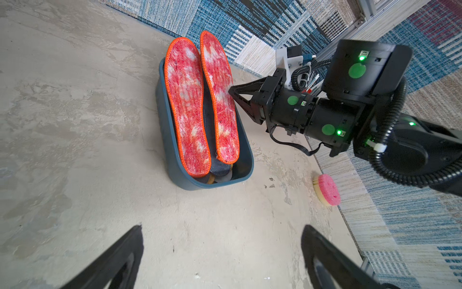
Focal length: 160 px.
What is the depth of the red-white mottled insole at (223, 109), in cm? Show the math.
Physical span ≈ 24.2 cm
Opposite edges: (211, 33), (232, 163)
Span in the image = √((232 - 211)² + (163 - 33)²) = 132 px
Depth = focal length × physical span / span in the image = 160 × 24.2 / 132 = 29.3 cm
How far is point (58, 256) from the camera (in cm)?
16.5
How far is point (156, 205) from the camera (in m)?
0.239
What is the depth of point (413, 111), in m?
0.515
